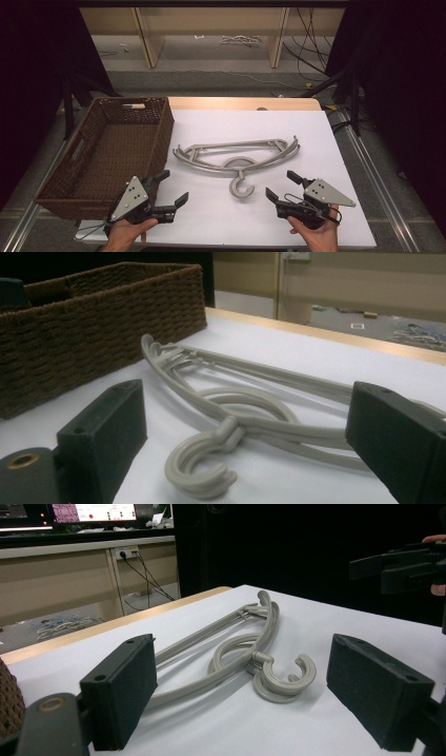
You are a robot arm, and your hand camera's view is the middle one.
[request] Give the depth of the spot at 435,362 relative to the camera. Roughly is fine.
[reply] The spot at 435,362 sits about 41 centimetres away.
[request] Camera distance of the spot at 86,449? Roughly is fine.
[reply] About 7 centimetres.
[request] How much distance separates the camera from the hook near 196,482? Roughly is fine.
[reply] The depth is 21 centimetres.
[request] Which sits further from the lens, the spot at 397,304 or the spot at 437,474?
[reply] Looks like the spot at 397,304.
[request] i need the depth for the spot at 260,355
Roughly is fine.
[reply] Close to 44 centimetres.
